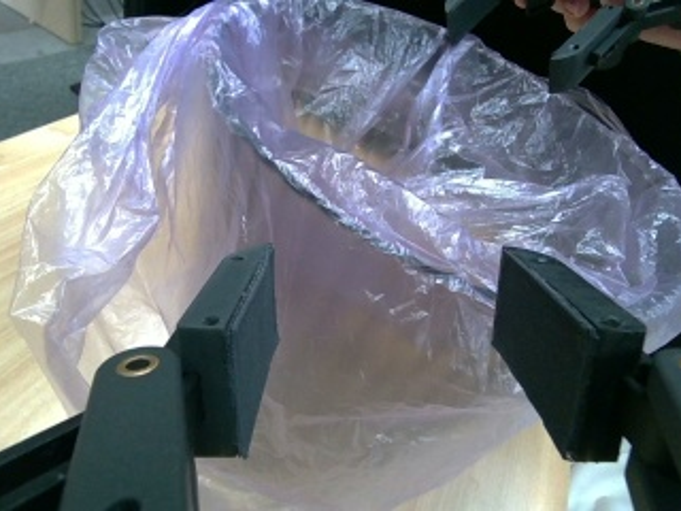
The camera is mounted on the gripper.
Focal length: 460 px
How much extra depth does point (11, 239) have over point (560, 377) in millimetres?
around 300mm
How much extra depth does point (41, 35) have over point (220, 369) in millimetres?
around 1671mm
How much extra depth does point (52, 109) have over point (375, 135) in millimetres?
around 1220mm
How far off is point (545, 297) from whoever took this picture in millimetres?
around 77mm
